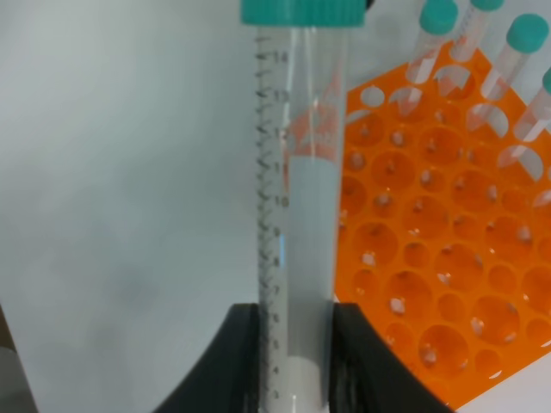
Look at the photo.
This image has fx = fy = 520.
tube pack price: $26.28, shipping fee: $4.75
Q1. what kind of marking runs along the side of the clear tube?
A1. dark graduation marks

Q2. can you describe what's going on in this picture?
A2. a clear tube with a teal cap is held upright in front of the camera by a dark gripper. behind it is an orange rack full of round holes, with a few smaller teal-capped tubes along one edge. it all sits over a pale, whitish surface.

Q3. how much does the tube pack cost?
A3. $26.28

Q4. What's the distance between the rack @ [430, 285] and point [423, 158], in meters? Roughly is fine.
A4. 0.09

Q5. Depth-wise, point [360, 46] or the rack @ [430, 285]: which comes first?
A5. rack @ [430, 285]

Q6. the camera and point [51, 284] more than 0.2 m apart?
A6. yep

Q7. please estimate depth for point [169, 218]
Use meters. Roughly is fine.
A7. 0.39

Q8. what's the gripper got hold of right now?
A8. it's holding a clear plastic tube with a teal cap.

